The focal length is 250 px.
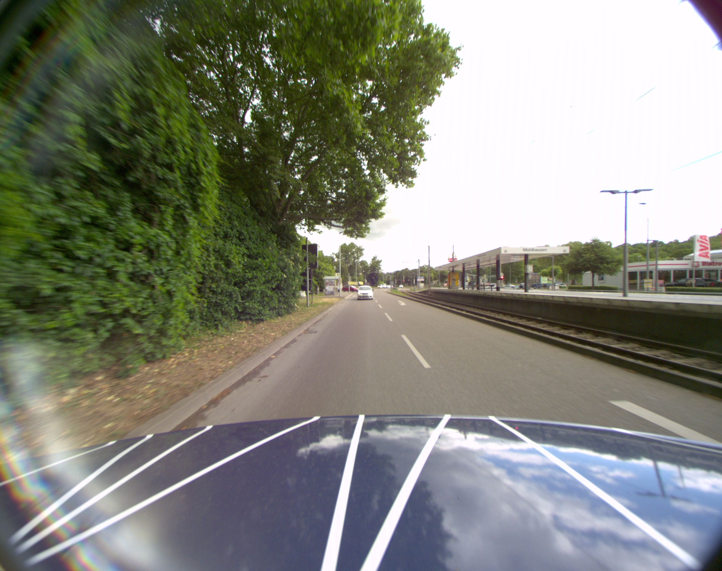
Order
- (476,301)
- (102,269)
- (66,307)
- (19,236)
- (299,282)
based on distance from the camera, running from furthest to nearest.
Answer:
(476,301) > (299,282) > (102,269) > (66,307) > (19,236)

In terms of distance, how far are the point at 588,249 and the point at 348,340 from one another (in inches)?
1589

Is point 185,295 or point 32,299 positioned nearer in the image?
point 32,299

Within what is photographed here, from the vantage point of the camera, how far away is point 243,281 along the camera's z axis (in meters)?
7.91

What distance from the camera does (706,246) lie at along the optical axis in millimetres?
27627

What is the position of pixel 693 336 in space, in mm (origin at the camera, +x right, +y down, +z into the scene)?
(8502, 1228, 6515)

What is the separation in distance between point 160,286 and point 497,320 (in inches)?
445

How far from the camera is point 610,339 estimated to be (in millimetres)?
7265

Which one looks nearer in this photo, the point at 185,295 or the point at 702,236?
the point at 185,295

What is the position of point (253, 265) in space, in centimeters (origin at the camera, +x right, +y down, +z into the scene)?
(-378, -77, 876)

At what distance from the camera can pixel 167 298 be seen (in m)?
4.08

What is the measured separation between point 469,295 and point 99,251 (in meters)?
20.3

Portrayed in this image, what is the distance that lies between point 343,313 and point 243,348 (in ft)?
29.3

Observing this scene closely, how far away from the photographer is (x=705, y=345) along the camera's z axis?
6272 mm

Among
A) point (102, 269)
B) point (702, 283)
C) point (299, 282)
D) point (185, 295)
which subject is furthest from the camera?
point (702, 283)

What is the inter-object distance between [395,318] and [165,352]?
367 inches

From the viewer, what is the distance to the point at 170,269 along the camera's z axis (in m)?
4.19

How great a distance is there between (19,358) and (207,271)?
4366 mm

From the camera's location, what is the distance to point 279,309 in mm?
11037

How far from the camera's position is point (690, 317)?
6.05 meters

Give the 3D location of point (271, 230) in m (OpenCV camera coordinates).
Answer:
(-4.41, -2.78, 12.32)

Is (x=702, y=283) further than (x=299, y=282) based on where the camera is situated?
Yes

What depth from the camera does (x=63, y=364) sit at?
2818 millimetres
